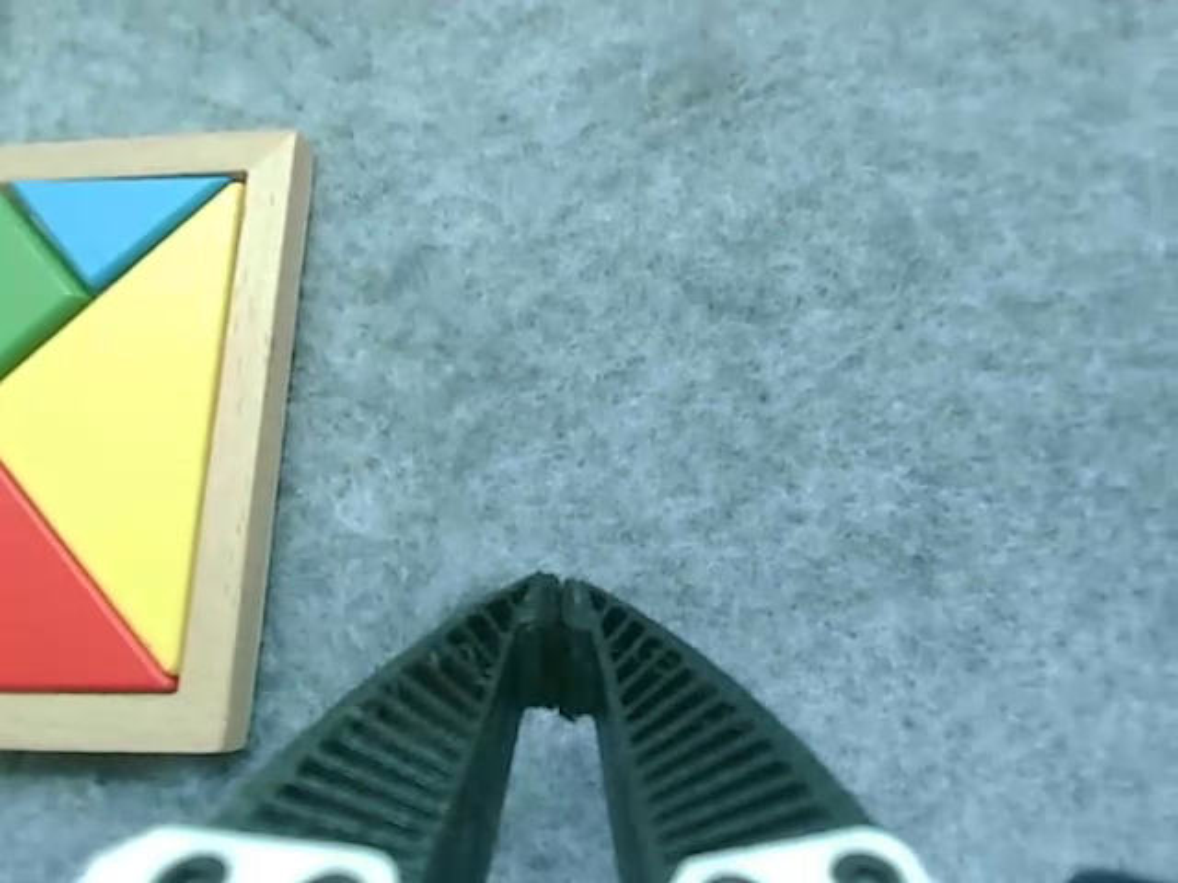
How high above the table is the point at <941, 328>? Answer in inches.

0.0 inches

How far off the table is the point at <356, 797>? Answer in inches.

2.3 inches

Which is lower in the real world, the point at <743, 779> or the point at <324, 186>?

the point at <324, 186>

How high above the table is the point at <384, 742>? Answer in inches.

2.0 inches

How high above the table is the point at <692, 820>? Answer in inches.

2.2 inches

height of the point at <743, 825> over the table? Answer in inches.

2.2 inches

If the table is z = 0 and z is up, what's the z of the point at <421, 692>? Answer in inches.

1.8 inches

